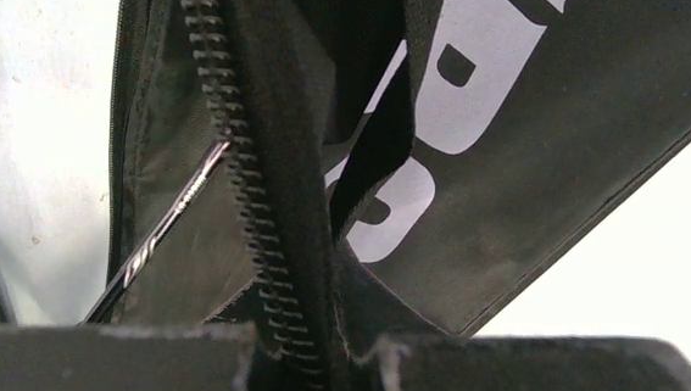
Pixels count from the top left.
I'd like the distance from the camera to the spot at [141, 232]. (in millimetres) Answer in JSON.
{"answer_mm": 243}
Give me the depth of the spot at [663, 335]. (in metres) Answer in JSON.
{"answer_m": 0.211}
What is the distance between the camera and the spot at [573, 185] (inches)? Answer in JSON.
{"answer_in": 7.6}
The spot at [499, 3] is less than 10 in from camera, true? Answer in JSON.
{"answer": true}
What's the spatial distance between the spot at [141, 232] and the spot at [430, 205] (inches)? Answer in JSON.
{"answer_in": 5.3}
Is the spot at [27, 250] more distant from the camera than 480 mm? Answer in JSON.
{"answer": false}
